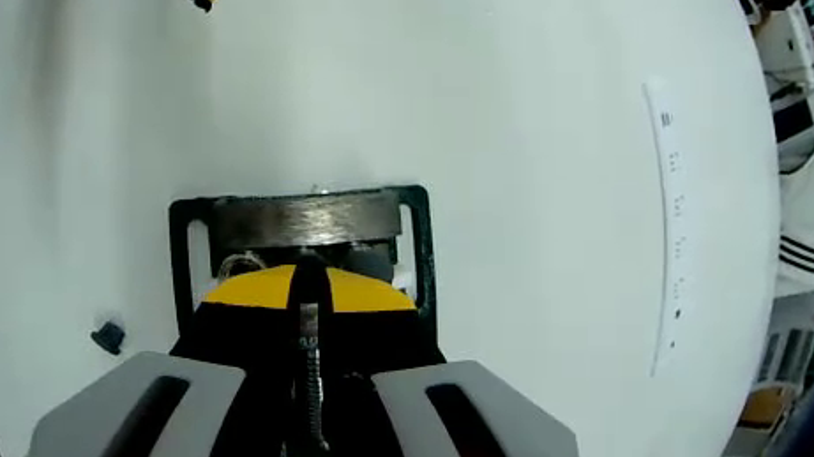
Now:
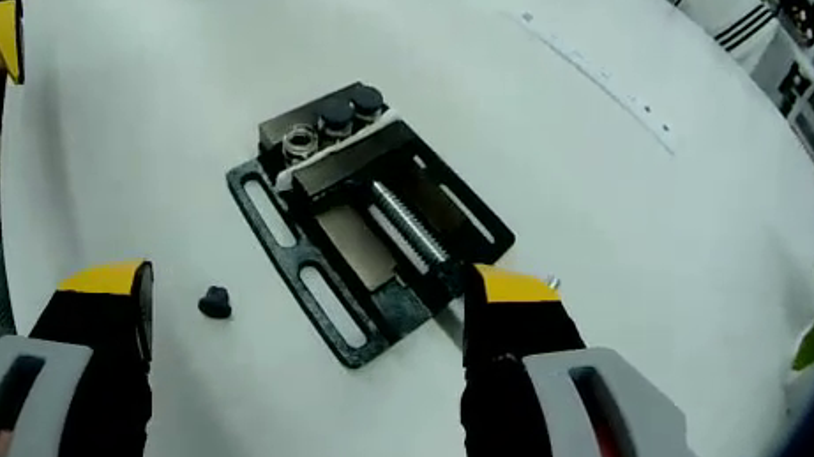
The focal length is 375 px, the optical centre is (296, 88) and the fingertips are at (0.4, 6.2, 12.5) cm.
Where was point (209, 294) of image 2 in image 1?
[104, 329]
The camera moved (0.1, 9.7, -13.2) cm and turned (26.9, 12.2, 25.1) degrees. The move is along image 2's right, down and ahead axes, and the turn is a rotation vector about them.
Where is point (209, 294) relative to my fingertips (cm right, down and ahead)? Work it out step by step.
In image 1: (104, 329)
Lens distortion: too large to triangulate
Depth by eye ≈ 17.8 cm
Right of the camera ≈ -4.7 cm
Down from the camera ≈ 11.2 cm
Offset = (right, down, depth) - fingertips = (-4.7, 11.2, 17.8) - (0.4, 6.2, 12.5) = (-5.1, 5.0, 5.3) cm
Is that point where the fingertips would close? no
